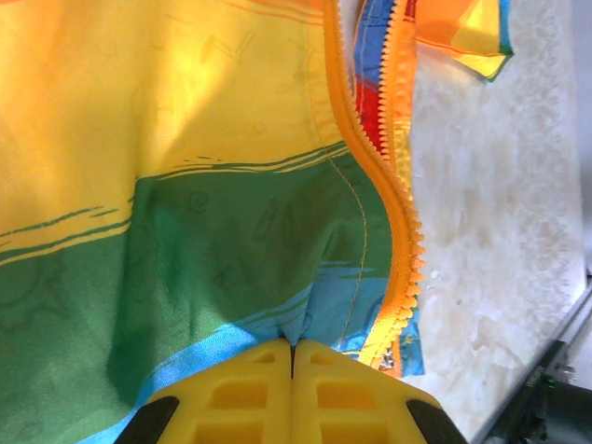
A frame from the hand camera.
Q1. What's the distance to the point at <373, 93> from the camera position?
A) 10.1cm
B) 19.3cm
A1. B

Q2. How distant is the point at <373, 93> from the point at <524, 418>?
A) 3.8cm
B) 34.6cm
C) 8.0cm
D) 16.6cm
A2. B

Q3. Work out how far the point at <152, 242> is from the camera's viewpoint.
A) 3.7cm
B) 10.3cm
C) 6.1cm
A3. B

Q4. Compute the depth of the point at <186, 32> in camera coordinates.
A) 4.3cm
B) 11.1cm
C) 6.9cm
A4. B

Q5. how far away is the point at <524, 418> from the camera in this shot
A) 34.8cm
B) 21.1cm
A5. A

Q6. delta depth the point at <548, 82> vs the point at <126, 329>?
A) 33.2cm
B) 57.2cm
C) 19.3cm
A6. A

